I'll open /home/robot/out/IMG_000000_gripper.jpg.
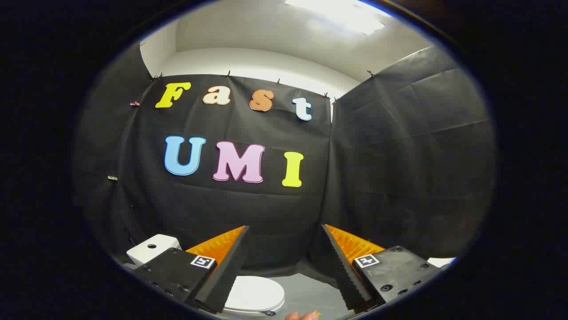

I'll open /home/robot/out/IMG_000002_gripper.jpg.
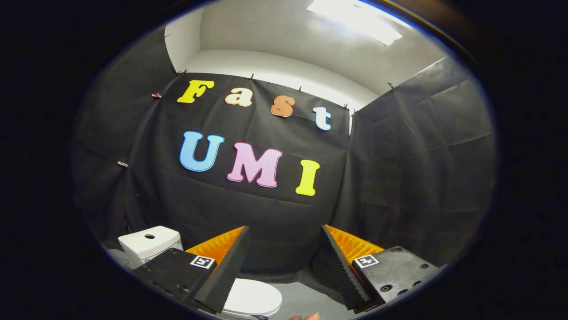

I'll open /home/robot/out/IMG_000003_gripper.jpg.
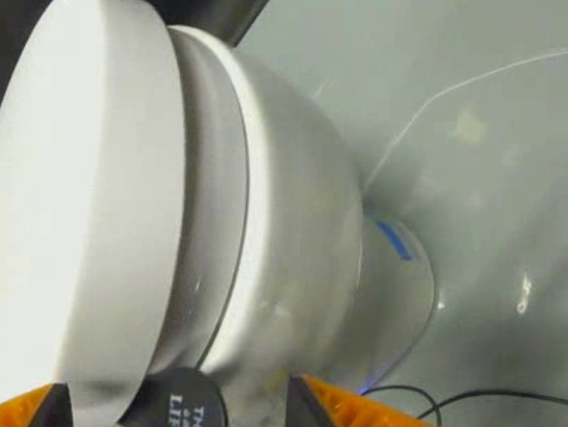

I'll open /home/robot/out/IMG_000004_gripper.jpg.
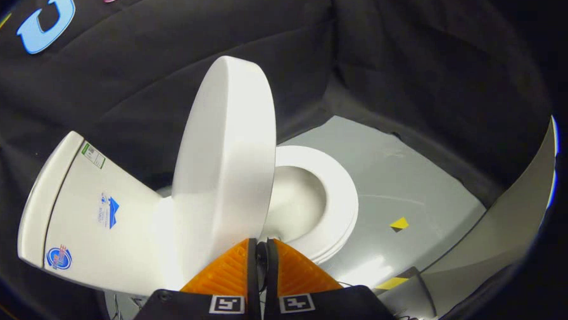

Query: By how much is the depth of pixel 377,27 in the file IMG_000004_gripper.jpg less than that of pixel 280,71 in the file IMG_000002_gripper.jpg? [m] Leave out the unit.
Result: 0.76
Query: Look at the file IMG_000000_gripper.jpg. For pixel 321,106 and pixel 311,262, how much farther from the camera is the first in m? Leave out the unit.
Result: 0.31
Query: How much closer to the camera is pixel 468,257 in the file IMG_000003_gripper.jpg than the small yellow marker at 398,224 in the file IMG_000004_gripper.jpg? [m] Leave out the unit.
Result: 0.22
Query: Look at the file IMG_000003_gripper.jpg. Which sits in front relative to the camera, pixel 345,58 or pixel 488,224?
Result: pixel 488,224
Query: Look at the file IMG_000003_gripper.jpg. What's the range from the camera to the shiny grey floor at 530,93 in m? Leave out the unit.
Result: 0.47
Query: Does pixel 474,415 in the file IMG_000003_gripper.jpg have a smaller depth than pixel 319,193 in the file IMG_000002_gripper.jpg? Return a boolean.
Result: True
